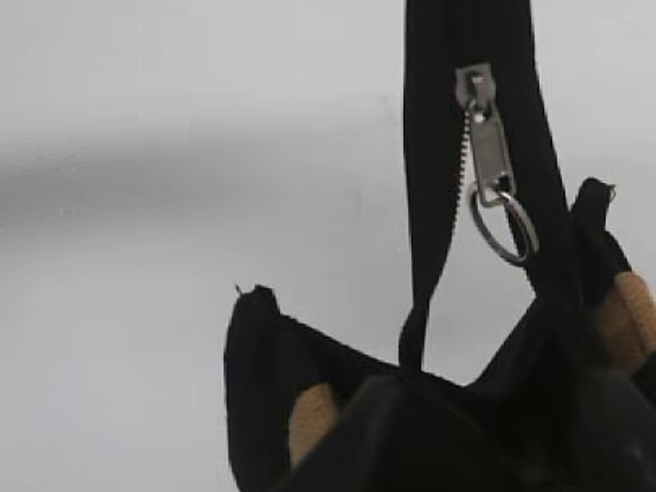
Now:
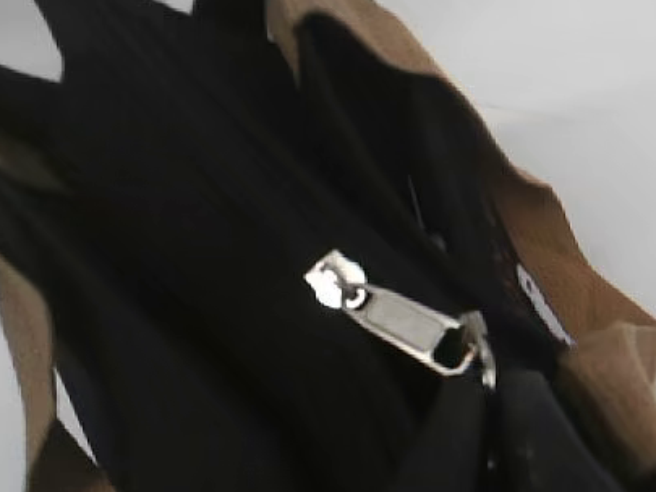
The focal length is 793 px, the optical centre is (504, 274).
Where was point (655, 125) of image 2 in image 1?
out of view
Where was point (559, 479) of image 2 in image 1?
on the gripper
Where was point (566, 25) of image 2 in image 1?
out of view
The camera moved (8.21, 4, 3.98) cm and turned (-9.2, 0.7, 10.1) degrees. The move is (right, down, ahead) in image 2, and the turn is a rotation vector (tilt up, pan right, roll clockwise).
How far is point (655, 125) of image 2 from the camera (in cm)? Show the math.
Same point in image 1: out of view, so can't triangulate
Estimated depth ≈ 35.6 cm
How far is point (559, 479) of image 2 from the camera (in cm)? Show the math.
Same point in image 1: it moves with the camera, so can't triangulate
Estimated depth ≈ 8.8 cm
